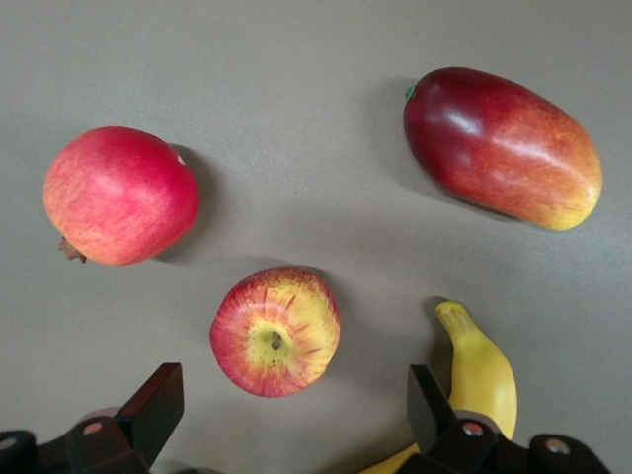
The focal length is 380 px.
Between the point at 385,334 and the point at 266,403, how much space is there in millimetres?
99

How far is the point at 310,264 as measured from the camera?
0.261 metres

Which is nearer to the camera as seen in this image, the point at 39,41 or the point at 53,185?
the point at 53,185

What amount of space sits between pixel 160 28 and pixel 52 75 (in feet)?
0.263

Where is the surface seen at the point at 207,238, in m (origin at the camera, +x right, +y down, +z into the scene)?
(-0.076, -0.002, 0.262)

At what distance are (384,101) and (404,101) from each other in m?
0.013

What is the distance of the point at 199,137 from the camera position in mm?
255

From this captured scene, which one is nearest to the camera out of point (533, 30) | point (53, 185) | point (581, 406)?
point (53, 185)

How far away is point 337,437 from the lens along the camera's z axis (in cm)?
27.3

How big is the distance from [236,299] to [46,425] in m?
0.203

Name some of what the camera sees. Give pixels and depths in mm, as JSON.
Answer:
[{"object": "apple", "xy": [276, 331], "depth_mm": 208}, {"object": "red round fruit", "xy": [120, 195], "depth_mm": 189}]

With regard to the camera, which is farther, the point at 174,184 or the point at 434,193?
the point at 434,193

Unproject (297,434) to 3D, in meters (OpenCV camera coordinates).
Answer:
(-0.015, 0.139, 0.274)

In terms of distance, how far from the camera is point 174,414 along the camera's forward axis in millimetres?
143

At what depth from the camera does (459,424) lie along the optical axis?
0.354 feet

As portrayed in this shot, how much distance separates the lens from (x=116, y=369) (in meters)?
0.275

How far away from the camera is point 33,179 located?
0.263 metres

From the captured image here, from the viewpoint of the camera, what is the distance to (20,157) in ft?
0.859
